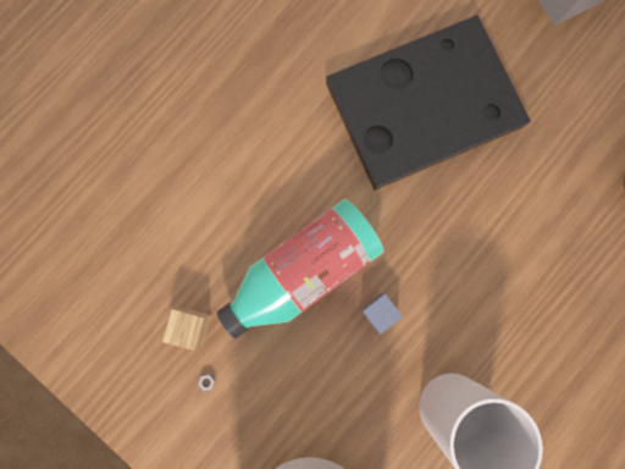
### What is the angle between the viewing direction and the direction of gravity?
about 6 degrees

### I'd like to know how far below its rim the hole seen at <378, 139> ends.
about 1 centimeter

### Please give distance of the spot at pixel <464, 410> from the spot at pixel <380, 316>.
about 10 centimeters

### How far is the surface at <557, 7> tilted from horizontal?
about 90 degrees

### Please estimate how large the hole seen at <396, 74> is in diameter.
about 3 centimeters

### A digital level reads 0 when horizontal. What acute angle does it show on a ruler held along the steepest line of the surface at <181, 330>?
about 0 degrees

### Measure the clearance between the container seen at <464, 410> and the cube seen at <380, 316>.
about 7 centimeters

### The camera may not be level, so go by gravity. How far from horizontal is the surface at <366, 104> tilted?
about 0 degrees

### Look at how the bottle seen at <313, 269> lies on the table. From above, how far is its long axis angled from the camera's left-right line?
about 36 degrees

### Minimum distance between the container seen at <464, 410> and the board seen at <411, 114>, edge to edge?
about 19 centimeters

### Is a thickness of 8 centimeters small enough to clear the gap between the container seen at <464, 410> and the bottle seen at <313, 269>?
yes

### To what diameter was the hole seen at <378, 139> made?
about 3 centimeters

